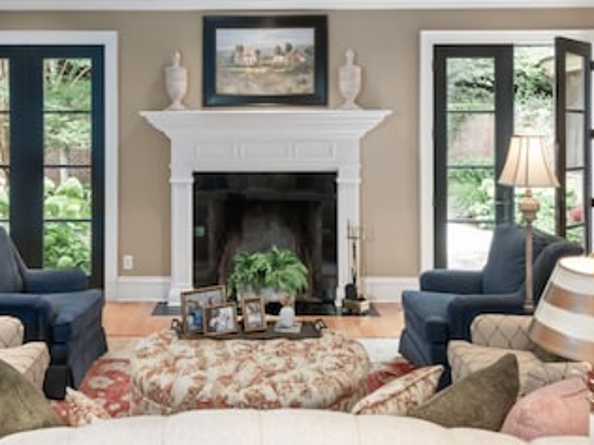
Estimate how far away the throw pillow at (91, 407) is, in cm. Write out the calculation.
Edge pixels: (65, 416), (111, 416)
Real size ≈ 12.3 cm
Size in the image = 111 − 65 = 46 px
Focal length ≈ 680 px
Distance = focal length × real size ÷ size in the image = 680 × 12.3 ÷ 46 = 181.8 cm
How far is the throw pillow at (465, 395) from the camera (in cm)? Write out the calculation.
Edge pixels: (411, 416), (516, 357)
Real size ≈ 30.9 cm
Size in the image = √((516 − 411)² + (416 − 357)²) = 120 px
Distance = focal length × real size ÷ size in the image = 680 × 30.9 ÷ 120 = 175.1 cm
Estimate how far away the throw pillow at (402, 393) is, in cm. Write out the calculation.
Edge pixels: (361, 414), (441, 366)
Real size ≈ 25.5 cm
Size in the image = √((441 − 361)² + (414 − 366)²) = 93 px
Distance = focal length × real size ÷ size in the image = 680 × 25.5 ÷ 93 = 186.5 cm
